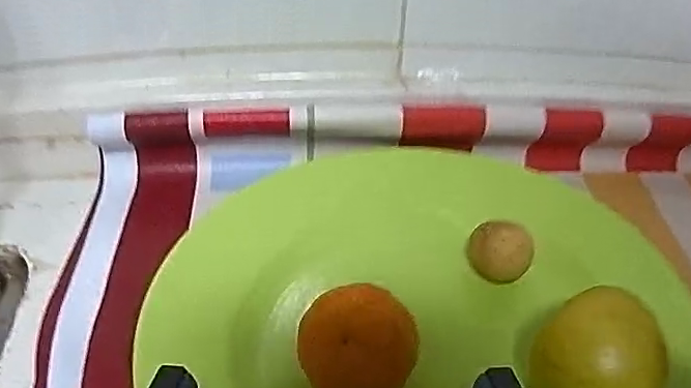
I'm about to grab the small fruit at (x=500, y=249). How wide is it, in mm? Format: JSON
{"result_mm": 27}
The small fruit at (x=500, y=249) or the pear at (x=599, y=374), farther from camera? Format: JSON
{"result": "small fruit"}
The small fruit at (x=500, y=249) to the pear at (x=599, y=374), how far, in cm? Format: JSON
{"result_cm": 7.9}
